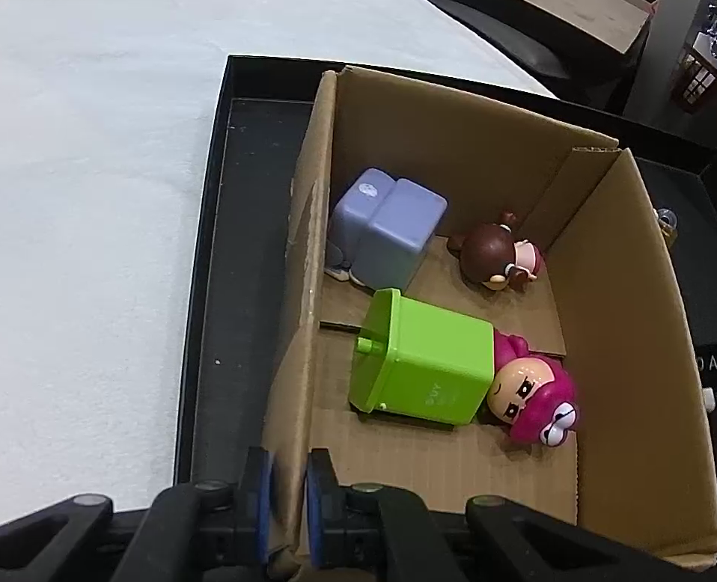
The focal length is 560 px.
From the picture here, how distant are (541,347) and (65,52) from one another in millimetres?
391

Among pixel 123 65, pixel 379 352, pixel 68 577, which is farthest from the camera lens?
pixel 123 65

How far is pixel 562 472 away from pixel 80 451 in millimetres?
218

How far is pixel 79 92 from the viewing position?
33.7cm

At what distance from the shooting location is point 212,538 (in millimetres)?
88

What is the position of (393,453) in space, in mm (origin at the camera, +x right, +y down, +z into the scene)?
(15, 67, 225)

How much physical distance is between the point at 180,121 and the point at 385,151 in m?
0.153

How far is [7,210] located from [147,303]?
0.112 metres

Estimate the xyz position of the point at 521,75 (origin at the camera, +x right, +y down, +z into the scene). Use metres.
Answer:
(0.144, -0.186, 0.445)

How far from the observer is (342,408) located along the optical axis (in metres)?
0.232

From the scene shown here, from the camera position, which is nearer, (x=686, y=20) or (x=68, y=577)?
(x=68, y=577)

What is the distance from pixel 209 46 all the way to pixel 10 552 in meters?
0.402

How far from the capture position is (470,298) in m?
0.285

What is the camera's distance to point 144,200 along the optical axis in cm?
29.5

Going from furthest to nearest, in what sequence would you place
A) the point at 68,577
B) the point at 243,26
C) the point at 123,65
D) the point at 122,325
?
the point at 243,26, the point at 123,65, the point at 122,325, the point at 68,577

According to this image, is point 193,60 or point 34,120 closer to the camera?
point 34,120

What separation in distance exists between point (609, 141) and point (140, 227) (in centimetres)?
24.5

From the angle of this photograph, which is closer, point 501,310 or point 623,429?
point 623,429

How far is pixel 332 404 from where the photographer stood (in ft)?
0.761

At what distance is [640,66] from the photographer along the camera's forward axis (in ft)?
1.716

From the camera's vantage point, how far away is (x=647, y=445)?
20.2cm

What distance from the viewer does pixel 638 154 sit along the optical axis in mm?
409

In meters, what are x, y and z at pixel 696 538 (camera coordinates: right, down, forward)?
(0.125, 0.084, 0.159)
